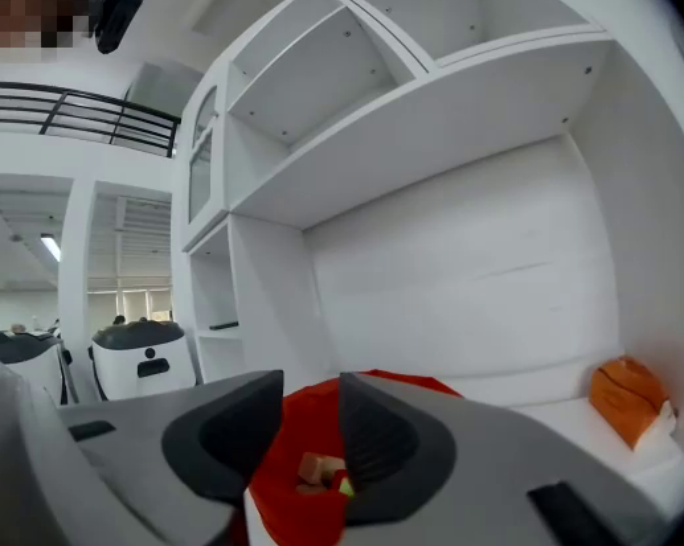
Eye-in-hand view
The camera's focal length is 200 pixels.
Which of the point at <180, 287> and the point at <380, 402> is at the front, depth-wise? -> the point at <380, 402>
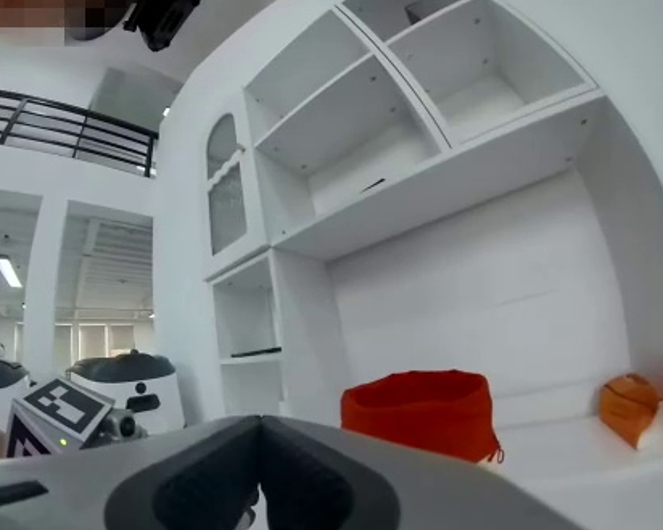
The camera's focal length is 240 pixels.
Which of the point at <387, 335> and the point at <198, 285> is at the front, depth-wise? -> the point at <387, 335>
